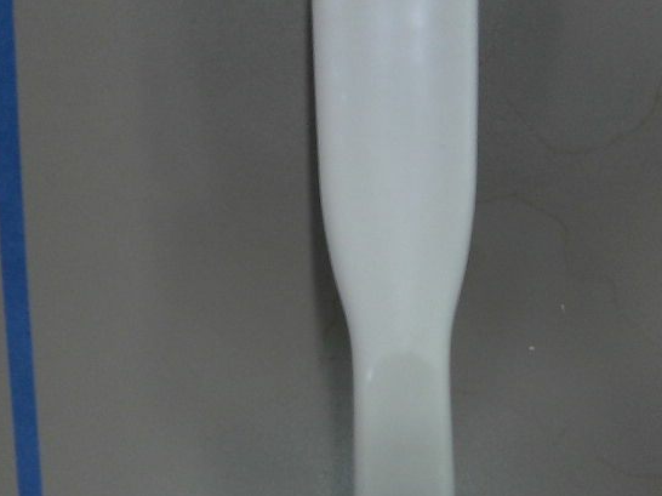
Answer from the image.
distance from camera to the spot at pixel (x=363, y=21)?
Answer:
138 mm
what is distance of the spot at pixel (x=56, y=440) to the camera
Answer:
231 mm
How far away from the viewer does the spot at pixel (x=302, y=472) sit?
Answer:
226 mm
what depth is the spot at pixel (x=184, y=107) at
Answer:
202 mm
Based on this photo, what's the distance between the spot at pixel (x=56, y=440) and the spot at pixel (x=302, y=472)?
Answer:
100 mm
